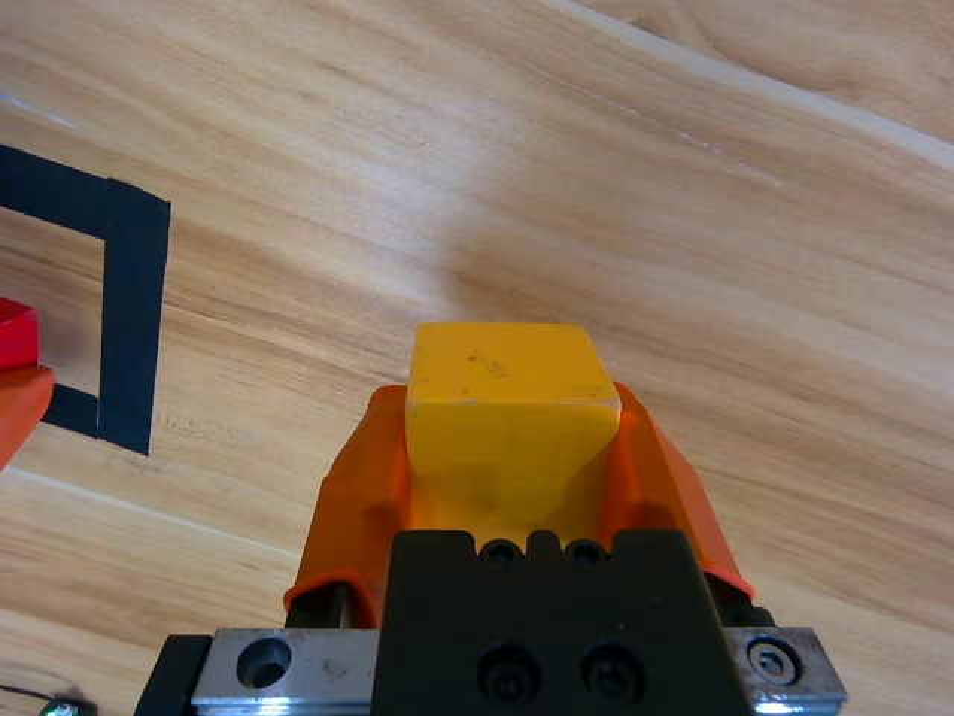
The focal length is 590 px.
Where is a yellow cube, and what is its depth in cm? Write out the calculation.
Location: (512, 402)
Edges: (407, 435), (613, 435)
Apparent size = 613 - 407 = 206 px
True size: about 4.2 cm
Depth = focal length * true size / apparent size = 590 * 4.2 / 206 = 12.0 cm
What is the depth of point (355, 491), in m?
0.105
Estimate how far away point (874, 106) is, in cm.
15.2
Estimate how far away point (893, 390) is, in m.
0.188
